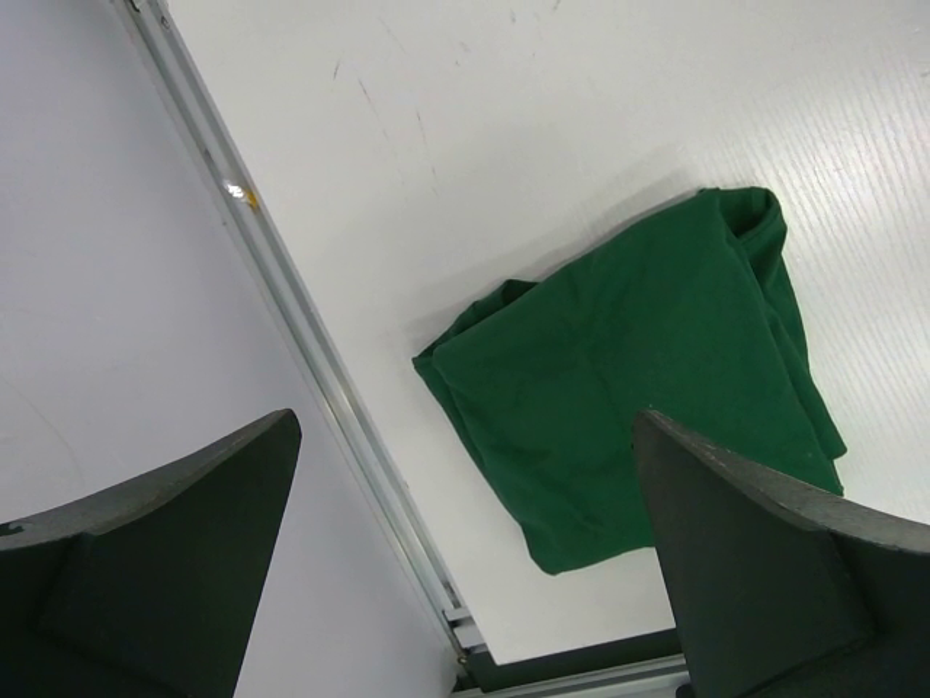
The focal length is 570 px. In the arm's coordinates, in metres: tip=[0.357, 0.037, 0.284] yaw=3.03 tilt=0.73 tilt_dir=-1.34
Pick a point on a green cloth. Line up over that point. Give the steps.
Green cloth: pixel (673, 320)
Where the gripper would land: (568, 312)
Offset right in the image ≈ 0.065 m
Offset up in the image ≈ -0.003 m
Image right, in the arm's axes = (cos(yaw), sin(yaw)) = (cos(3.03), sin(3.03)) = (-0.994, 0.111)
Image up, in the arm's axes = (-sin(yaw), cos(yaw)) = (-0.111, -0.994)
Move = offset right × image right + offset up × image up = 0.065 × (-0.994, 0.111) + (-0.003) × (-0.111, -0.994) = (-0.064, 0.010) m
Target = tip + move = (0.357, 0.037) + (-0.064, 0.010) = (0.293, 0.047) m
Distance to move = √((-0.064)² + 0.010²) = 0.065 m
Lined up before moving (within 0.02 m)? 0.065 ≥ 0.02, so no
